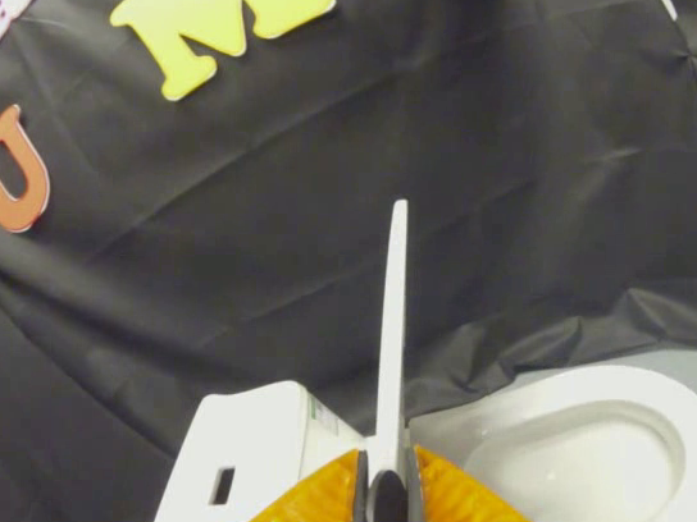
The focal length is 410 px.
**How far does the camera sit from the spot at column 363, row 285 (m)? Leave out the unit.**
1.037

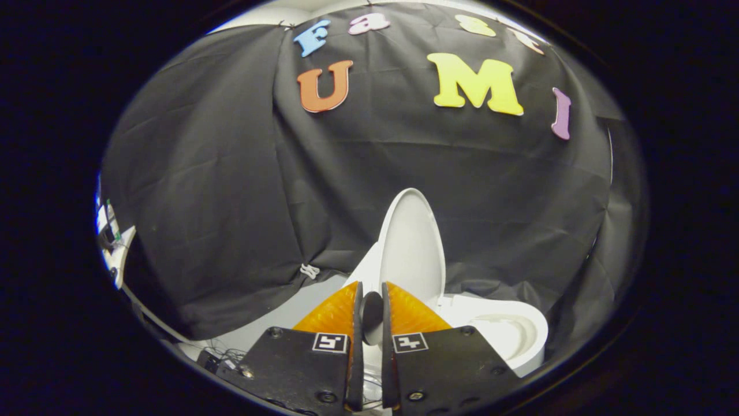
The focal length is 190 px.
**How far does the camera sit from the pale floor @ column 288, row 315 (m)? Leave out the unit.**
0.922

